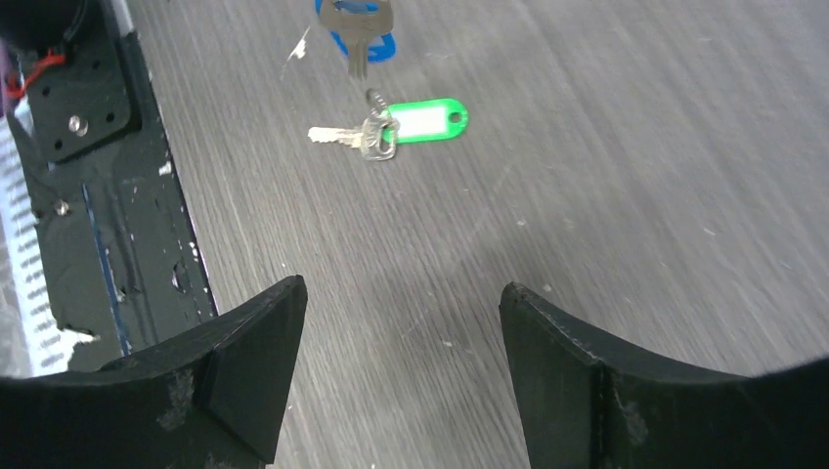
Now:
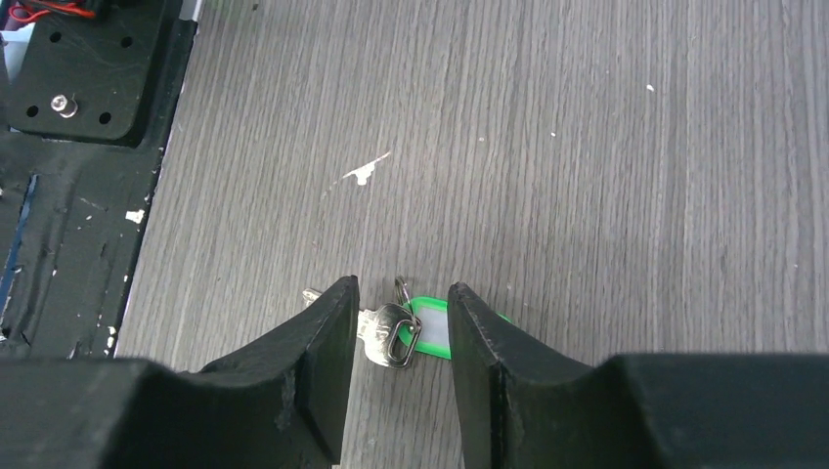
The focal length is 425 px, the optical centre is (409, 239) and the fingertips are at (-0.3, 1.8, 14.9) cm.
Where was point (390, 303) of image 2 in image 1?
[369, 115]
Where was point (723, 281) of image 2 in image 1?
out of view
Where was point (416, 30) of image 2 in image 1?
out of view
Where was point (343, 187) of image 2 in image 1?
[291, 65]
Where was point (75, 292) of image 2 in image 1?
[154, 238]
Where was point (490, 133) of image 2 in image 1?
out of view
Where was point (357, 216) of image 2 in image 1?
[310, 76]
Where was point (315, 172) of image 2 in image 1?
[268, 68]
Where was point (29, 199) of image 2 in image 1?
[89, 203]
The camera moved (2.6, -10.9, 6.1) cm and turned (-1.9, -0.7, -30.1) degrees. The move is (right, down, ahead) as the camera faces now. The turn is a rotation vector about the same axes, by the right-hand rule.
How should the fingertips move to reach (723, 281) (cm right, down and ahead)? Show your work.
In image 1: out of view, so can't triangulate
Estimated depth ~ 16.0 cm
Right of the camera ~ 12.0 cm
Down from the camera ~ 1.6 cm
From the fingertips = (right, down, depth) - fingertips = (12.0, 1.6, 16.0) - (-0.3, 1.8, 14.9) = (12.3, -0.2, 1.1) cm
Between the fingers? no
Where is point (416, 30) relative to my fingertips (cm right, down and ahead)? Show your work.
In image 1: out of view, so can't triangulate
Estimated depth ~ 19.6 cm
Right of the camera = (x - centre x) * depth / focal length = (416 - 409) * 19.6 / 425 = 0.3 cm
Down from the camera = (y - centre y) * depth / focal length = (30 - 239) * 19.6 / 425 = -9.6 cm
From the fingertips = (right, down, depth) - fingertips = (0.3, -9.6, 19.6) - (-0.3, 1.8, 14.9) = (0.6, -11.4, 4.7) cm
Between the fingers? no
